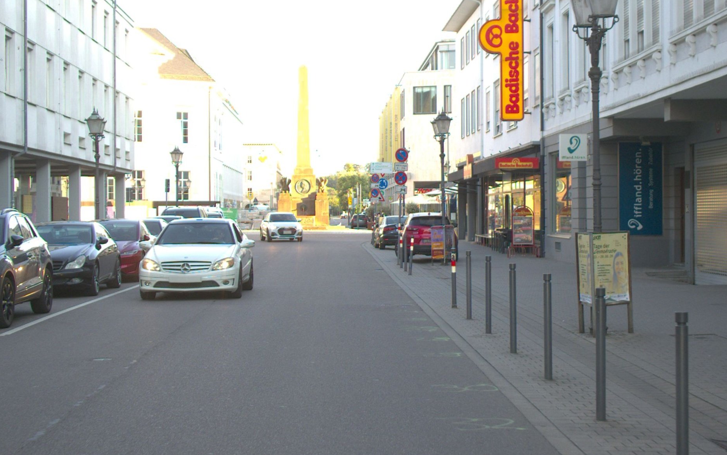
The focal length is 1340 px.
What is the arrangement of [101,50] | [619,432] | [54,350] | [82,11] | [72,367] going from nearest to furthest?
[619,432]
[72,367]
[54,350]
[82,11]
[101,50]

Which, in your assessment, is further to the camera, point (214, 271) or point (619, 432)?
point (214, 271)

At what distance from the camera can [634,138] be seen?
34726 millimetres

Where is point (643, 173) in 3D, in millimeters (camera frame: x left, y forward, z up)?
(-7259, 34705, 1399)

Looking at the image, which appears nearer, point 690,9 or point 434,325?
point 434,325

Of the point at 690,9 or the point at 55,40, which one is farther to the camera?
the point at 55,40

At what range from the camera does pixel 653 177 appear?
3474 cm

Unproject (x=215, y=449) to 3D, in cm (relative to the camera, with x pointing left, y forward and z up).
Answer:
(94, 848, -140)

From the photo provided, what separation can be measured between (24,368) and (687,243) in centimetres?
2452

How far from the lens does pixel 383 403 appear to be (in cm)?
1059

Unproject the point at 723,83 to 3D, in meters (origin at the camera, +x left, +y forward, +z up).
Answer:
(-6.39, 23.73, 2.54)

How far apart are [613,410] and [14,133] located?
117 ft

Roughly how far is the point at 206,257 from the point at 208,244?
0.89 m

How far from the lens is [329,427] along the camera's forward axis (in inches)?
370

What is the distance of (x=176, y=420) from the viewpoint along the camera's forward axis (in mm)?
9629

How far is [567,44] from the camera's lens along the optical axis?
40498mm

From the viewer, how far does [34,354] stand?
14.1 m

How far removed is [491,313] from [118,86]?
1807 inches

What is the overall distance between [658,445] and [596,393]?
8.49 ft

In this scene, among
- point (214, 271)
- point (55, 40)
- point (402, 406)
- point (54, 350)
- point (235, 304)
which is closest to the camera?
point (402, 406)

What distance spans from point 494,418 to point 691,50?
17727mm

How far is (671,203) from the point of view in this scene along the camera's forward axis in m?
34.7

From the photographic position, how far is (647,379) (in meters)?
12.7
